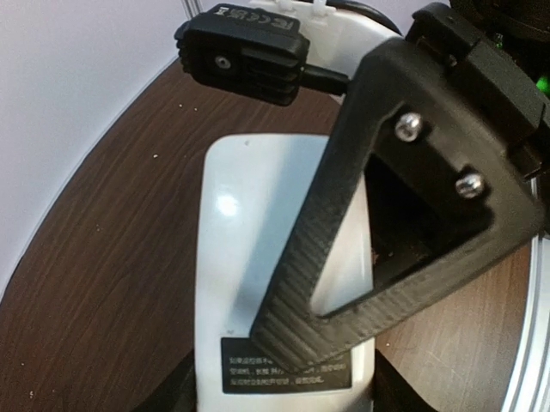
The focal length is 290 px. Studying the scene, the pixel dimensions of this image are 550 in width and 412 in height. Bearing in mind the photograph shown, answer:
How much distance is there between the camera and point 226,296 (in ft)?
0.26

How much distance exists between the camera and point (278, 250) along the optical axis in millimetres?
82

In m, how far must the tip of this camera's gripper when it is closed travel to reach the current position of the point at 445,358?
0.23

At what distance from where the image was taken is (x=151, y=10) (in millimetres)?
463

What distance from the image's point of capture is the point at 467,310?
10.01 inches

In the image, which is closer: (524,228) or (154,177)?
(524,228)

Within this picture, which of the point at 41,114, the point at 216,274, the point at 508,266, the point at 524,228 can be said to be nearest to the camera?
the point at 524,228

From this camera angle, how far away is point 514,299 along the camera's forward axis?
24.8 centimetres

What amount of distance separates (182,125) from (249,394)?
435mm

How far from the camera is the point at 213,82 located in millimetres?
115

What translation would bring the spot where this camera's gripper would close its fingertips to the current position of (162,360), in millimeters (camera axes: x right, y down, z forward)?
(-130, 105, 175)

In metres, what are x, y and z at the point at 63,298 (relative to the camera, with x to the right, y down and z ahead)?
(-0.306, 0.117, 0.314)

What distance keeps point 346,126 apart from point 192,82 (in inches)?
20.31

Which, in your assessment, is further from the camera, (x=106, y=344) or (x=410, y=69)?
(x=106, y=344)

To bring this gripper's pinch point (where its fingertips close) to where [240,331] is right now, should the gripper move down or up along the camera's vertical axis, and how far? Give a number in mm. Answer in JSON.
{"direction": "up", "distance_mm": 20}

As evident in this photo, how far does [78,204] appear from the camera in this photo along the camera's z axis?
38.6 cm

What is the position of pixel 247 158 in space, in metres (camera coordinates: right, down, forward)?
(-0.011, -0.018, 0.091)

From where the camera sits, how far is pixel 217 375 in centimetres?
7.2

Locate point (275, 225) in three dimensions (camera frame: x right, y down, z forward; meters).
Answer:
(-0.002, 0.003, 0.084)

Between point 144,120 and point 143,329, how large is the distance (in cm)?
35.0

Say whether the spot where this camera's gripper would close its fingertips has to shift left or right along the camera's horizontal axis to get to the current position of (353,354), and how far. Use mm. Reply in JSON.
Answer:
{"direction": "right", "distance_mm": 19}

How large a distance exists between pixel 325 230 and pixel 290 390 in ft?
0.15

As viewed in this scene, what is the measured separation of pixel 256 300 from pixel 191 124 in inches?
16.15

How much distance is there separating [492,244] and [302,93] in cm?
42.3

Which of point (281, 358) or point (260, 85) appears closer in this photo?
point (281, 358)

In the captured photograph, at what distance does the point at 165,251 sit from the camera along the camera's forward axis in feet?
1.08

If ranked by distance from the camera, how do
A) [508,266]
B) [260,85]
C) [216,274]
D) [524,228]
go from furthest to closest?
[508,266], [260,85], [216,274], [524,228]
